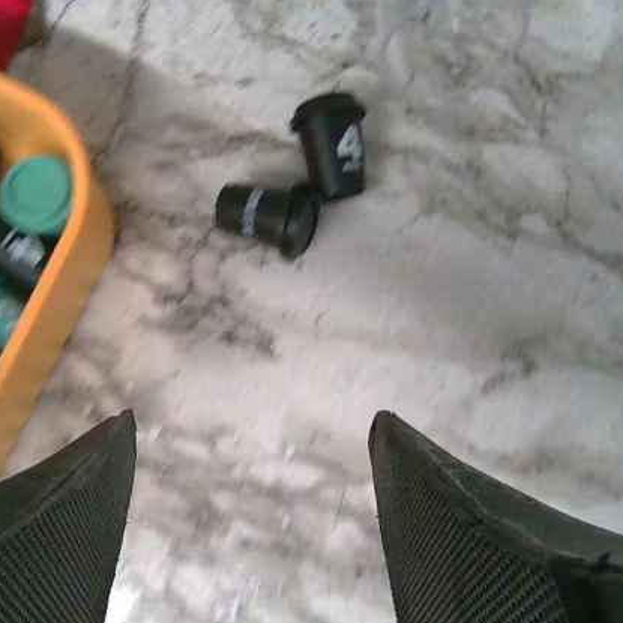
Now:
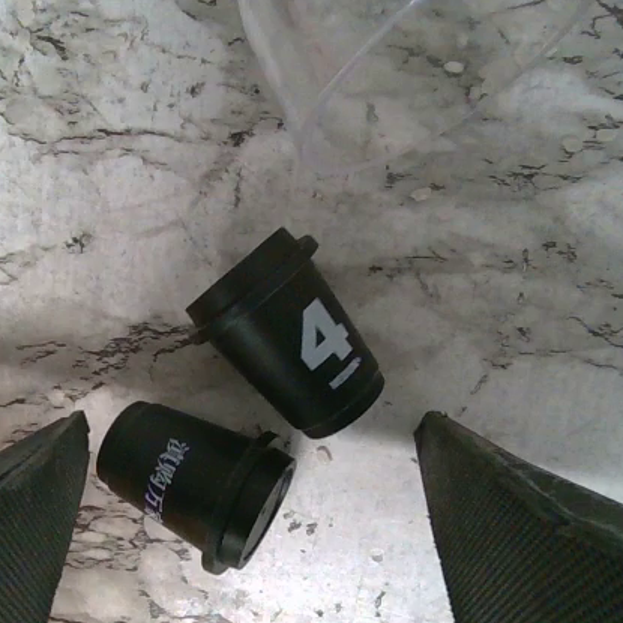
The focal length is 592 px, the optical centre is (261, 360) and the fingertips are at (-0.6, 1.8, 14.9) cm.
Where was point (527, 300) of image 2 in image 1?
[450, 187]
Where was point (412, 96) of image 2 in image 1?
[433, 77]
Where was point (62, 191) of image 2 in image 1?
[247, 56]
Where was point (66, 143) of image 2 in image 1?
[261, 35]
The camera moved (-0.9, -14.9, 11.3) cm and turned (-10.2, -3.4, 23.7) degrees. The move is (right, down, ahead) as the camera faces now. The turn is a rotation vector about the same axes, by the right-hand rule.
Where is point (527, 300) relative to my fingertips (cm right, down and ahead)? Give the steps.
Same point in image 1: (450, 187)
Lens distortion: small
Without the rotation = (450, 187) rotated by (10.2, 3.4, -23.7) degrees = (388, -14)
Shift in y = -14 − 300 = -314 px
Pixels from centre = -14 − 360 = -374 px
Depth = (focal length × move down − pixels from centre × move ahead) / shift = (592 × (-14.9) − (-374) × 11.3) / (-314) = (-8820.8 − (-4226.2)) / (-314) = -4594.6 / (-314) = 14.6 cm
Right of the camera = (x − centre x) × depth / focal length = (527 − 261) × 14.6 / 592 = 6.6 cm
Down from the camera = (y − centre y) × depth / focal length = (300 − 360) × 14.6 / 592 = -1.5 cm
Offset = (right, down, depth) − fingertips = (6.6, -1.5, 14.6) − (-0.6, 1.8, 14.9) = (7.2, -3.3, -0.3) cm
Would the fingertips close on that exact spot? no
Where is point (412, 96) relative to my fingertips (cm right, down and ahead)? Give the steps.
Same point in image 1: (433, 77)
Lens distortion: small
Without the rotation = (433, 77) rotated by (10.2, 3.4, -23.7) degrees = (324, -131)
Shift in y = -131 − 96 = -227 px
Pixels from centre = -131 − 360 = -491 px
Depth = (focal length × move down − pixels from centre × move ahead) / shift = (592 × (-14.9) − (-491) × 11.3) / (-227) = (-8820.8 − (-5548.3)) / (-227) = -3272.5 / (-227) = 14.4 cm
Right of the camera = (x − centre x) × depth / focal length = (412 − 261) × 14.4 / 592 = 3.7 cm
Down from the camera = (y − centre y) × depth / focal length = (96 − 360) × 14.4 / 592 = -6.4 cm
Offset = (right, down, depth) − fingertips = (3.7, -6.4, 14.4) − (-0.6, 1.8, 14.9) = (4.3, -8.2, -0.5) cm
Would the fingertips close on that exact spot? no
